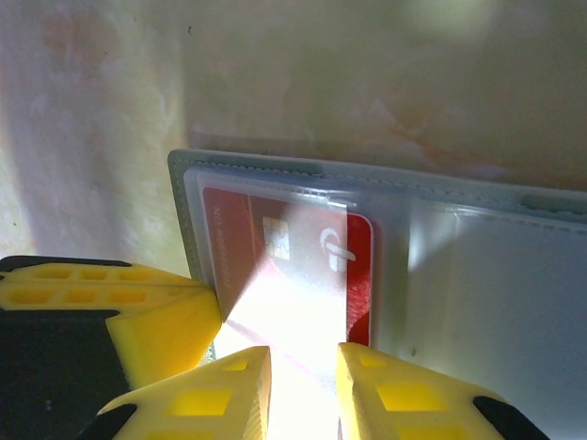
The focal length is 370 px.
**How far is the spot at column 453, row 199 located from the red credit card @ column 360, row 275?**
Straight line: 2.6 cm.

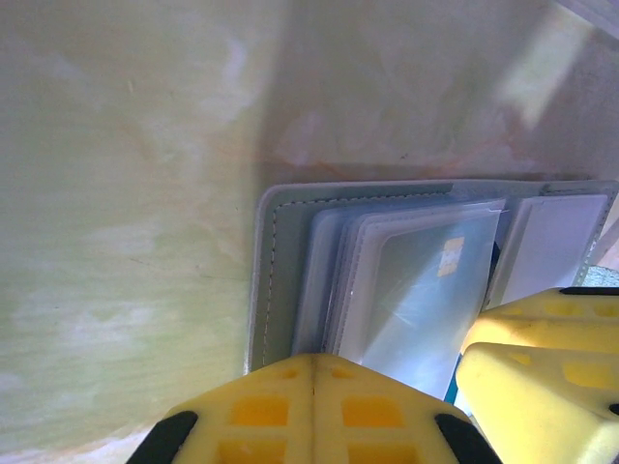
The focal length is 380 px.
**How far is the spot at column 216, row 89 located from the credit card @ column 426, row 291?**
Straight line: 7.1 cm.

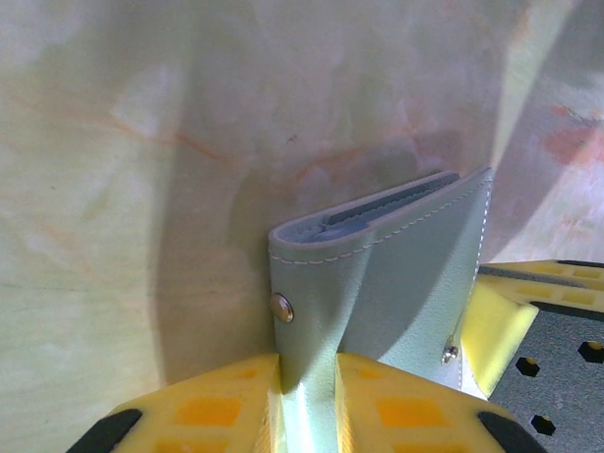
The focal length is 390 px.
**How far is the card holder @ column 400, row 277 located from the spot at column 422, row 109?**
Straight line: 4.8 cm.

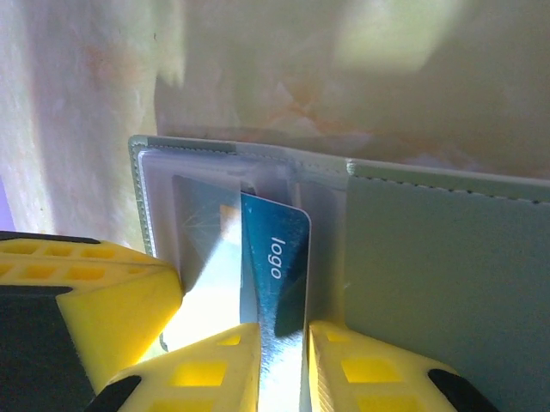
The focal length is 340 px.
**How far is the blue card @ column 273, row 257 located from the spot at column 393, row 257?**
Straight line: 3.0 cm.

